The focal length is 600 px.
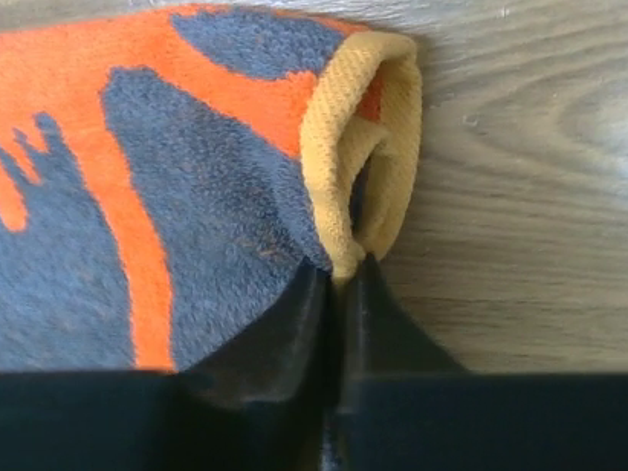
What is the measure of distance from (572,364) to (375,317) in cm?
6.7

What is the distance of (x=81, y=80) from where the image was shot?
15.2cm

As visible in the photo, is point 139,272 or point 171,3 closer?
point 171,3

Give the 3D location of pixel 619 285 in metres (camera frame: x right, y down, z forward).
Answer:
(0.069, 0.011, 0.131)

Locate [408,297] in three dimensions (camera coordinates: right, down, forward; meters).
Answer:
(0.024, 0.016, 0.152)

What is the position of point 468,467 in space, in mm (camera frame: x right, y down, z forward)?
(8, 12, 31)

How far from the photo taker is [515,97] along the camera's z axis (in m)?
0.12

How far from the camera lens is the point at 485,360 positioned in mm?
150

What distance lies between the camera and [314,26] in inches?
5.03

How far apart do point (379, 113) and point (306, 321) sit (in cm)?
5.1

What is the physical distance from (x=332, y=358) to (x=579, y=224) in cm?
6.4

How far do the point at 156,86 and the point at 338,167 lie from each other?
0.05m

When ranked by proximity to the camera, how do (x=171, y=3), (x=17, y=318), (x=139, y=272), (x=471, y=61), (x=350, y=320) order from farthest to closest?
(x=17, y=318), (x=139, y=272), (x=171, y=3), (x=471, y=61), (x=350, y=320)

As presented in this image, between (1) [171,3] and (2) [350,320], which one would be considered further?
(1) [171,3]

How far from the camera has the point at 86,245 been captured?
17.6cm

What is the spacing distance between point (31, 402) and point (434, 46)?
0.11 metres

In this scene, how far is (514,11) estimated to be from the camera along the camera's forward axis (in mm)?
118

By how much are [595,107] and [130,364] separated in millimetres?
147

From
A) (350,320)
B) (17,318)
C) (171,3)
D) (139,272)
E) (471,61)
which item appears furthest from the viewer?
(17,318)

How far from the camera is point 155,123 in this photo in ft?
0.49

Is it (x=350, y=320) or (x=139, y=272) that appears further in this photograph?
(x=139, y=272)

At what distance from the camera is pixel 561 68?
119mm

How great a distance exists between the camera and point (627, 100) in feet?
0.38
